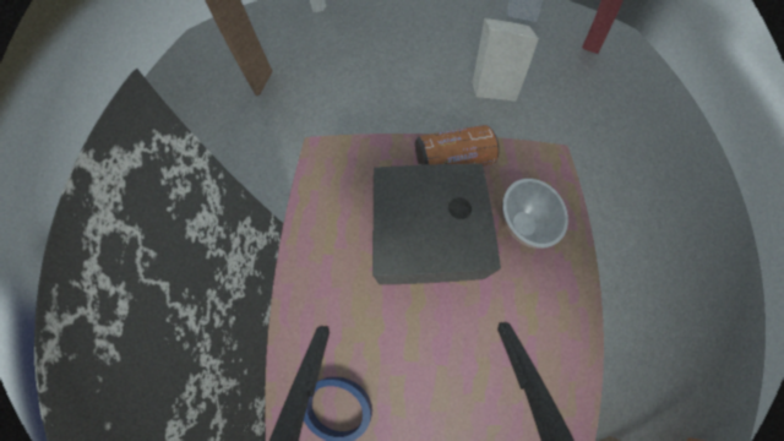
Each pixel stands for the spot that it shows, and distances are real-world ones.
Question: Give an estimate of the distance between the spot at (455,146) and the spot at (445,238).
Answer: 14.4 cm

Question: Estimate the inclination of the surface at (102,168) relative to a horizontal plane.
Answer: 90°

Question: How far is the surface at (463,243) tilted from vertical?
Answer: 90°

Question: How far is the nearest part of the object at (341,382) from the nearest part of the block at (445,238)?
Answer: 14.0 cm

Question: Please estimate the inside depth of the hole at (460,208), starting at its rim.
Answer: 1.6 cm

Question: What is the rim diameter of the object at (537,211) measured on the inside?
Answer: 9.6 cm

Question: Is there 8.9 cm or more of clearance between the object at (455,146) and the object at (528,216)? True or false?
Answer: false

